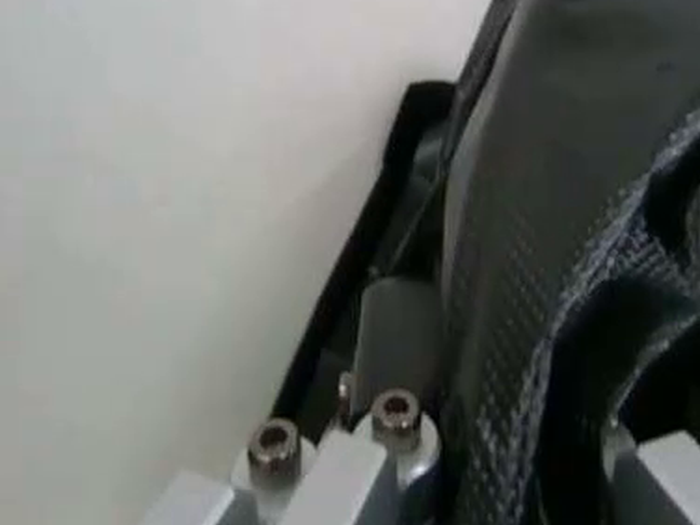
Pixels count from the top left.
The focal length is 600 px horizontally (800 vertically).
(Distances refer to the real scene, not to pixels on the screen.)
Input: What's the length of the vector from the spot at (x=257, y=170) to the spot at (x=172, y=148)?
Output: 56 millimetres
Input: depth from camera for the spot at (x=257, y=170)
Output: 423 millimetres
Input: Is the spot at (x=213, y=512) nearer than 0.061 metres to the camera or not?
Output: nope
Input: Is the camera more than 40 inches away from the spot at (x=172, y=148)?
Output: nope
